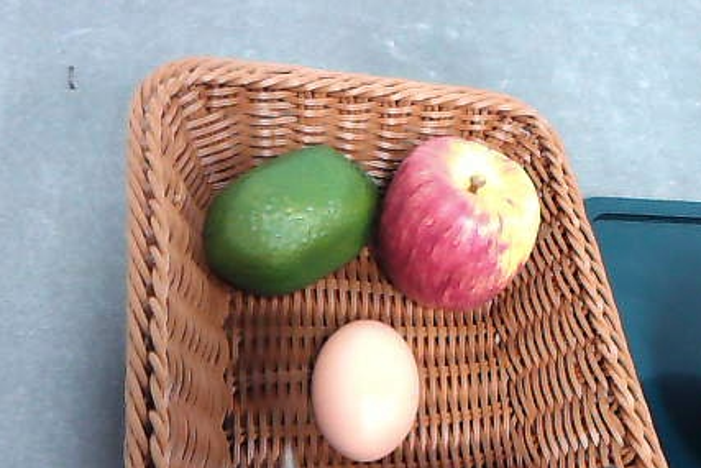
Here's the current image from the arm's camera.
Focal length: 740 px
If this photo were rotated 90 degrees counterclockwise, would the apple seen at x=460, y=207 end up nearer the bottom or top?

top

With scissors working up from the picture's bottom, which of the egg seen at x=365, y=373 or the apple do they reach first?

the egg

Scanning the image from right to left, is the apple passed before the avocado?

yes

Reading the picture as a north-up map, is the egg seen at x=365, y=373 further north than the apple?

no

